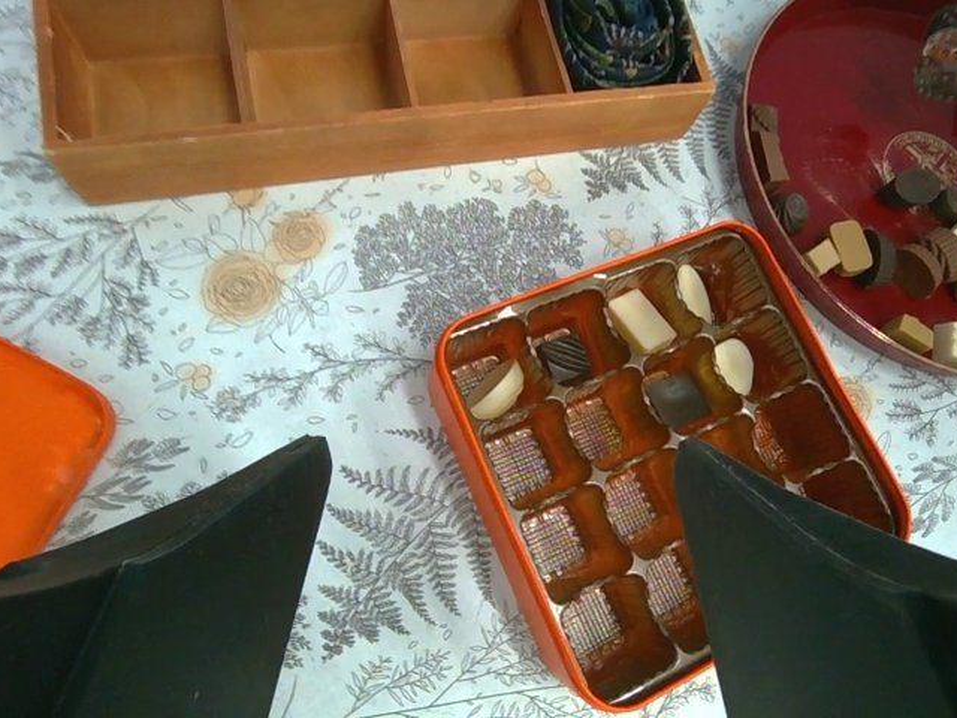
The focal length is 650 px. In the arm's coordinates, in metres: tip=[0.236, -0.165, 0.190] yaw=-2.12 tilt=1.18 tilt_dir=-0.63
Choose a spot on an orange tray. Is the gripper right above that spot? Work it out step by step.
Orange tray: at (567, 464)
Going straight down, the gripper lands at: (439, 510)
Gap right in the image ≈ 0.064 m
Gap up in the image ≈ 0.023 m
Image right, in the arm's axes = (cos(yaw), sin(yaw)) = (cos(-2.12), sin(-2.12)) = (-0.522, -0.853)
Image up, in the arm's axes = (-sin(yaw), cos(yaw)) = (0.853, -0.522)
Move = gap right × image right + gap up × image up = 0.064 × (-0.522, -0.853) + 0.023 × (0.853, -0.522) = (-0.014, -0.067) m
Target = tip + move = (0.236, -0.165) + (-0.014, -0.067) = (0.222, -0.232) m
Length of the move = √((-0.014)² + (-0.067)²) = 0.068 m
Lined up (within 0.02 m)? 0.068 ≥ 0.02, so no
